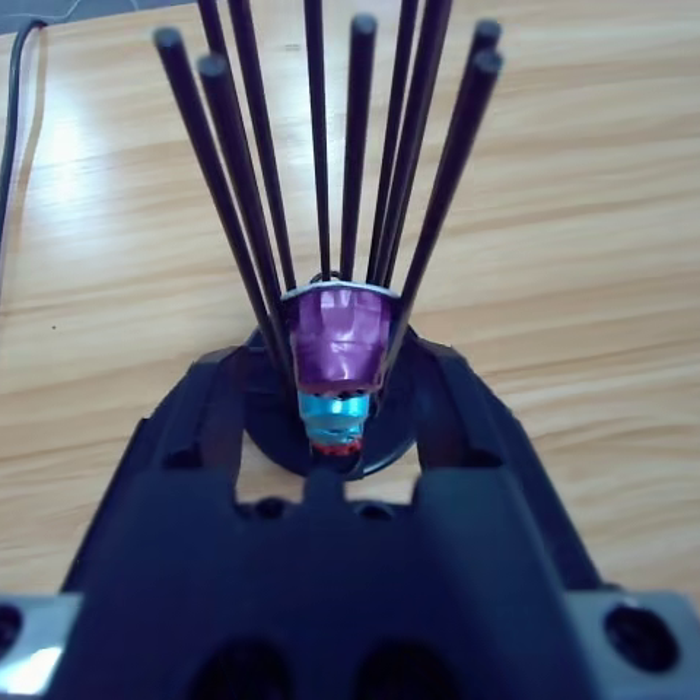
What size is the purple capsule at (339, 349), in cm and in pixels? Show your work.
Physical size ≈ 2.8 cm
Opposite edges: (339, 282), (339, 393)
Size in the image = 393 − 282 = 111 px
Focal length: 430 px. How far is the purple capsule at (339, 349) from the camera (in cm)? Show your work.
Depth = focal length × physical size ÷ size in the image = 430 × 2.8 ÷ 111 = 10.8 cm
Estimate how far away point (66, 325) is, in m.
0.263
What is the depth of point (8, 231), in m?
0.286
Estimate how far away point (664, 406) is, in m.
0.240
